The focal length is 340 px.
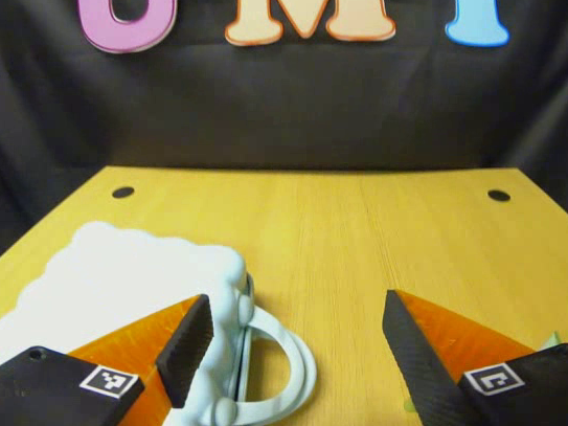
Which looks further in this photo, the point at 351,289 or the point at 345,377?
the point at 351,289

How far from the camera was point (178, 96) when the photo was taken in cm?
67.6

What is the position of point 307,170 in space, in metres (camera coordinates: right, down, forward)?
(0.054, -0.114, 0.778)

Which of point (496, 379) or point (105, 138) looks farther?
point (105, 138)

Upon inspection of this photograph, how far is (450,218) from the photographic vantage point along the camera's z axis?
0.557 m

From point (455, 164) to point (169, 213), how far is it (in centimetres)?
66.8

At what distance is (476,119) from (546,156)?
0.253 metres

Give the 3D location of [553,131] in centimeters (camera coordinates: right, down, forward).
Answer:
(70.2, -20.7, 63.9)

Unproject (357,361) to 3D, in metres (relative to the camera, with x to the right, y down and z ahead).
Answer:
(0.078, 0.193, 0.338)

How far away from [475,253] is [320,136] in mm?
435

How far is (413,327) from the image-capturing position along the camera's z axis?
0.383 ft

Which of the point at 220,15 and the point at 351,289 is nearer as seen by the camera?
the point at 351,289

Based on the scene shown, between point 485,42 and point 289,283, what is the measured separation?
0.704 metres

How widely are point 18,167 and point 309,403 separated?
984 millimetres

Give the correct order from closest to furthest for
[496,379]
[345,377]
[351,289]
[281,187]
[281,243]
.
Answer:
[496,379] → [345,377] → [351,289] → [281,243] → [281,187]

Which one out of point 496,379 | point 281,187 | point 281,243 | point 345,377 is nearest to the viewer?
point 496,379

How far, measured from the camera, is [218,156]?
76.9 centimetres

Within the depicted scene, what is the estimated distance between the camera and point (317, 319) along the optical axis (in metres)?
0.398

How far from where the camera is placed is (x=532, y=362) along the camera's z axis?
0.232 feet

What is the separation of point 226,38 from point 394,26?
35.5 cm

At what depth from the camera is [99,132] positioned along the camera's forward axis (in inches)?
29.41

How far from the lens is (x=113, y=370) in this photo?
0.264ft

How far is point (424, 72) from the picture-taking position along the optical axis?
61.8 cm
